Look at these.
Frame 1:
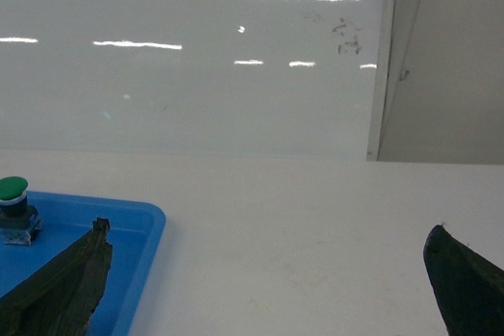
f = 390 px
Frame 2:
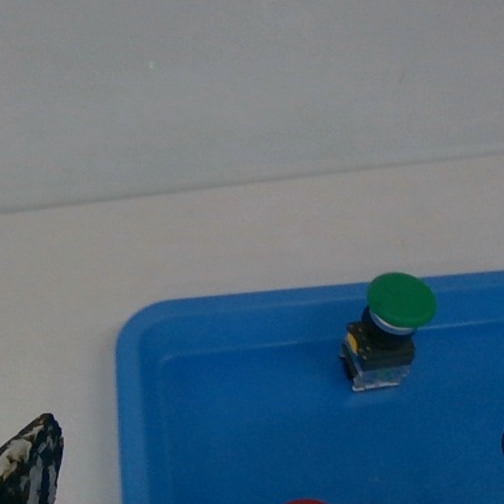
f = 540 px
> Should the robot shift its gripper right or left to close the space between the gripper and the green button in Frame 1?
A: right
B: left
B: left
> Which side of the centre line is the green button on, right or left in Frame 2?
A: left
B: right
B: right
